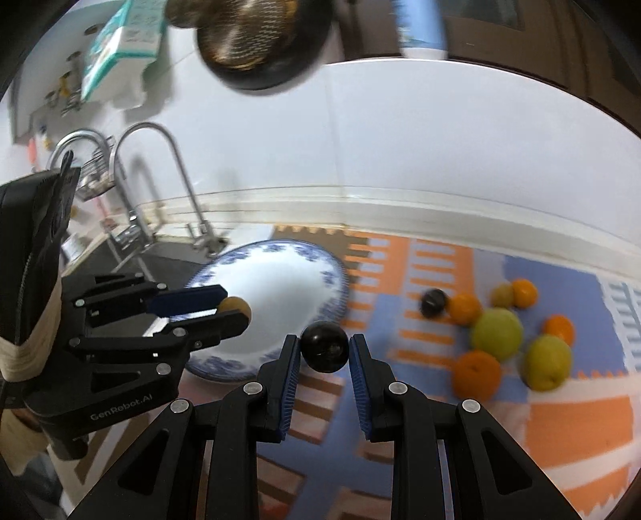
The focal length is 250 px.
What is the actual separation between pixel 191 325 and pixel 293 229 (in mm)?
276

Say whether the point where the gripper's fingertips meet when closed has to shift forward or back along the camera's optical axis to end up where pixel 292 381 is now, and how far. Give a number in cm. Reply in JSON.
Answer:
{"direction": "back", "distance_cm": 3.7}

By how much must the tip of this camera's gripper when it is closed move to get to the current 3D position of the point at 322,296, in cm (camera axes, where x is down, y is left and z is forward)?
(-1.4, 0.3, 13.1)

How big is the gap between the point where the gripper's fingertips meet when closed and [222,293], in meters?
0.10

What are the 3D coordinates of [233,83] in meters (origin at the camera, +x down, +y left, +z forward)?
(-0.285, 0.134, 0.265)

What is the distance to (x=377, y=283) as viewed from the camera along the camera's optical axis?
276mm

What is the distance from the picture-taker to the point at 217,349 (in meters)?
0.23

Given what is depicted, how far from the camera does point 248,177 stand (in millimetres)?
400

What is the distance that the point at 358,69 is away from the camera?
0.23 m

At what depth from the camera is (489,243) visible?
29.9 cm

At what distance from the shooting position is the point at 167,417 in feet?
0.18

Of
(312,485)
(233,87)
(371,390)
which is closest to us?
(371,390)

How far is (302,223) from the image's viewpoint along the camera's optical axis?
15.53 inches

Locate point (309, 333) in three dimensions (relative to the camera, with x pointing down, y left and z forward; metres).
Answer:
(0.030, 0.008, 0.125)

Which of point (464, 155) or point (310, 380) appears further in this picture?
point (464, 155)

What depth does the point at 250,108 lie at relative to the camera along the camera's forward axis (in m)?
0.31

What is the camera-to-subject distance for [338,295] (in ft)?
0.83

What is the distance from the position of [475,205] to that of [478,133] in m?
0.10

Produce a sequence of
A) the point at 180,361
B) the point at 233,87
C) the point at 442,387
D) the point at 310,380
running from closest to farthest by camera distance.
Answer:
the point at 180,361, the point at 442,387, the point at 310,380, the point at 233,87

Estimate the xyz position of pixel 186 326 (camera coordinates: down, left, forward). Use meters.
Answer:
(0.029, 0.078, 0.123)

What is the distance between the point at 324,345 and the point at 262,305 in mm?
165

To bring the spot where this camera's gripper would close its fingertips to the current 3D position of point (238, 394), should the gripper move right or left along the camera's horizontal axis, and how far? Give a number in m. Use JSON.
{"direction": "left", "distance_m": 0.030}

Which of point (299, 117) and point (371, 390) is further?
point (299, 117)

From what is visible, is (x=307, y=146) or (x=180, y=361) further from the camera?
(x=307, y=146)

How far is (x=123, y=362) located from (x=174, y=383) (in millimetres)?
31

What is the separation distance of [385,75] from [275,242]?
0.909ft

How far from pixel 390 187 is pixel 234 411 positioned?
1.097 ft
